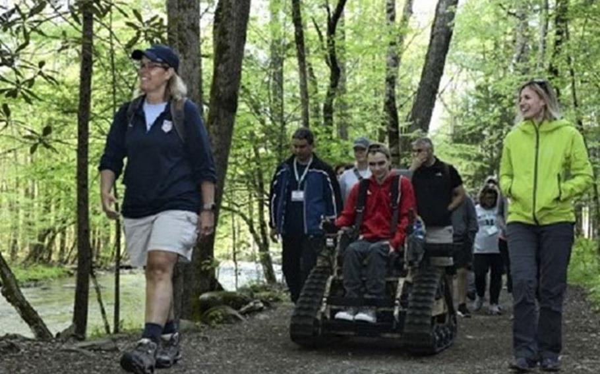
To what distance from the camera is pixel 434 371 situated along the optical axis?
6066mm

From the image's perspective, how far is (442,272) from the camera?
7383mm

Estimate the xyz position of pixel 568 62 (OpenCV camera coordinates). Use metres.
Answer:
(5.36, -2.48, 16.28)

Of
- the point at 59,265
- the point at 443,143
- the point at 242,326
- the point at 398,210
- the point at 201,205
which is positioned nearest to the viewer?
the point at 201,205

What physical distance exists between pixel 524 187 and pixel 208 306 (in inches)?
217

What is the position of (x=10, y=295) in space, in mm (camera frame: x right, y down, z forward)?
(-3113, 1168, 8789)

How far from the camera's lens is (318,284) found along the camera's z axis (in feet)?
23.6

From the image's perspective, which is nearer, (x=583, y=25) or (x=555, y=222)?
(x=555, y=222)

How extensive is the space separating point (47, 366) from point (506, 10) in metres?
17.3

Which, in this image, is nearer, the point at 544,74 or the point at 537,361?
the point at 537,361

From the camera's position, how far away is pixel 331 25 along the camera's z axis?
1794 centimetres

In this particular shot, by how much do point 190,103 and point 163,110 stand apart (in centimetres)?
17

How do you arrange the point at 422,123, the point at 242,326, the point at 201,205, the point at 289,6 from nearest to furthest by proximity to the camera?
the point at 201,205 < the point at 242,326 < the point at 422,123 < the point at 289,6

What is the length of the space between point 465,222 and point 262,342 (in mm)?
3709

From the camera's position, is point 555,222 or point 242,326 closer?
point 555,222

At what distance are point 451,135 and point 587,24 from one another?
13.1 meters

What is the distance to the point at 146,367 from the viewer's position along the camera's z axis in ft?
14.8

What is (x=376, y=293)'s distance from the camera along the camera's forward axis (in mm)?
6941

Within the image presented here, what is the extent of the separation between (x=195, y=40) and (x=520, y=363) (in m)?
4.48

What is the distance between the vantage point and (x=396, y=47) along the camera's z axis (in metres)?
18.4

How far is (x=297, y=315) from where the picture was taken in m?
6.99

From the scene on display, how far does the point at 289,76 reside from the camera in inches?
925

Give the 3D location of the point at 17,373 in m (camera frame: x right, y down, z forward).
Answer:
(-1.85, 1.22, 5.34)
